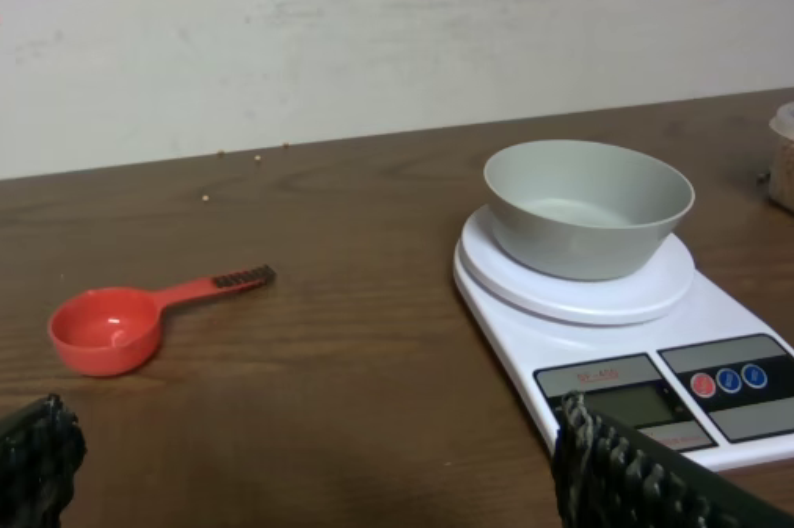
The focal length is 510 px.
How far is the TARE button seen at (730, 381) from where the picture was taken (meters)?
0.262
Give the horizontal offset in the image from the fingertips to the TARE button seen at (730, 381). Measure in meters. Count right as positive.
+0.213
How far past the fingertips, in the pointing direction, is the grey display strip seen at (695, 358) (meters)?
0.151
What is the distance that the fingertips are from the white scale seen at (642, 339) (meters)?
0.262
